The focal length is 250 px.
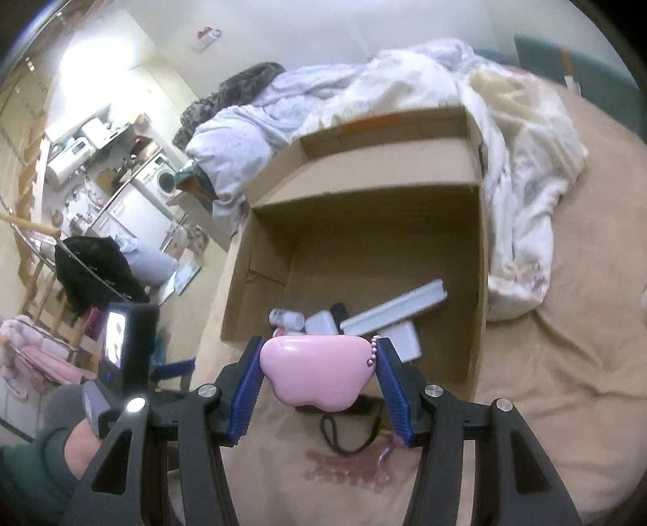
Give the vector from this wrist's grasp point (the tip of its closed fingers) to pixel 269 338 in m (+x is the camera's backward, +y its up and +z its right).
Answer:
(-0.237, -0.051, -0.081)

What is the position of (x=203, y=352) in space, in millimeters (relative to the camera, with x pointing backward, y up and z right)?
(-431, -139, -229)

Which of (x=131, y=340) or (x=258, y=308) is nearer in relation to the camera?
(x=131, y=340)

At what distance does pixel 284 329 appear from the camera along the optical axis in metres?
0.349

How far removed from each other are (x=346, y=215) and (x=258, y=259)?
0.454 feet

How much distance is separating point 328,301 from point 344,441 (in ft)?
0.616

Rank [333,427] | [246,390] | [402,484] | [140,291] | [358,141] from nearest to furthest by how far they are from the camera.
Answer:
[246,390] < [402,484] < [333,427] < [358,141] < [140,291]

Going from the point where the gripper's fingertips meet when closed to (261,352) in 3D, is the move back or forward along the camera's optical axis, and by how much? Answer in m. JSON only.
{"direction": "back", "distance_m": 0.023}

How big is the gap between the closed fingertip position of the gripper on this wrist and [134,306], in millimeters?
151

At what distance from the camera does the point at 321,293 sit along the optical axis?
0.356 meters

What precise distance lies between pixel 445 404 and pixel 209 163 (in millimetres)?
651

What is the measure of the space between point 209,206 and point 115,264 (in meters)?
1.092

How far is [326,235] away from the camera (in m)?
0.375

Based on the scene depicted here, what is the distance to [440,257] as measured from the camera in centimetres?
27.8

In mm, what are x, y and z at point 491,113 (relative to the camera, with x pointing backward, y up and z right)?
(-284, 293, 297)

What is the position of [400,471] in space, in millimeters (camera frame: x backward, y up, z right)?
(-194, -199, 83)

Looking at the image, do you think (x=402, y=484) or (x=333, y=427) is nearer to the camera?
(x=402, y=484)

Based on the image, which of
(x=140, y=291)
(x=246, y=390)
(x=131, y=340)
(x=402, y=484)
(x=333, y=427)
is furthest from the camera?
(x=140, y=291)

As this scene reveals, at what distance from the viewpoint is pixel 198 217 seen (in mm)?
997

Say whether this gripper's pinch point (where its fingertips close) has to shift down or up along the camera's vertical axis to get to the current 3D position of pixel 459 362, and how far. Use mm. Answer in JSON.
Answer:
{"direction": "down", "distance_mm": 52}

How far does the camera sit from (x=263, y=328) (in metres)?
0.358

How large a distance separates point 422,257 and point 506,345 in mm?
150

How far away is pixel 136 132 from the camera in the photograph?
214.0 centimetres

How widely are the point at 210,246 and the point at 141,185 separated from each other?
1482 millimetres

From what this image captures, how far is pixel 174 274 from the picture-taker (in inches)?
72.59

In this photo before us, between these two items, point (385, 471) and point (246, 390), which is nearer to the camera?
point (246, 390)

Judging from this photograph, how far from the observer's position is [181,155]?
2.610 meters
